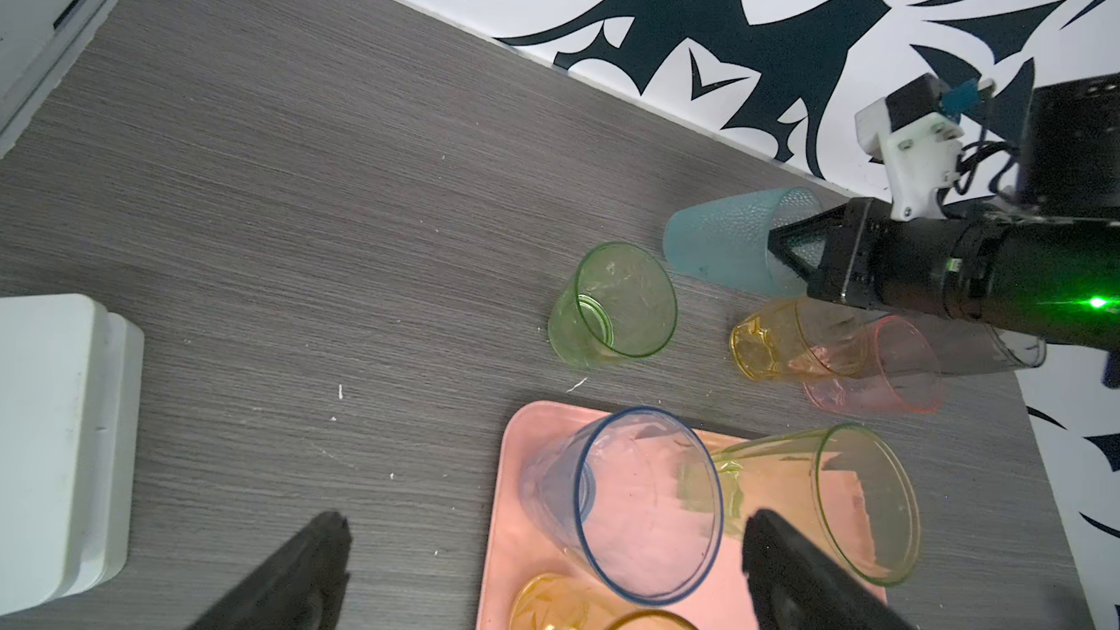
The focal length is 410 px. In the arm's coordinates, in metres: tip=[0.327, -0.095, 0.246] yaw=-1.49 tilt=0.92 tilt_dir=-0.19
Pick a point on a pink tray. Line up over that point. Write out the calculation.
Pink tray: at (522, 554)
Going straight down, the gripper lands at: (431, 507)
Gap right in the image ≈ 0.068 m
Gap up in the image ≈ -0.030 m
Image right, in the arm's axes = (cos(yaw), sin(yaw)) = (cos(-1.49), sin(-1.49)) = (0.081, -0.997)
Image up, in the arm's axes = (-sin(yaw), cos(yaw)) = (0.997, 0.081)
Move = gap right × image right + gap up × image up = 0.068 × (0.081, -0.997) + (-0.030) × (0.997, 0.081) = (-0.024, -0.070) m
Goal = tip + move = (0.327, -0.095) + (-0.024, -0.070) = (0.303, -0.165) m
Distance to move = √((-0.024)² + (-0.070)²) = 0.074 m
Lined up already (within 0.02 m)? 0.074 ≥ 0.02, so no
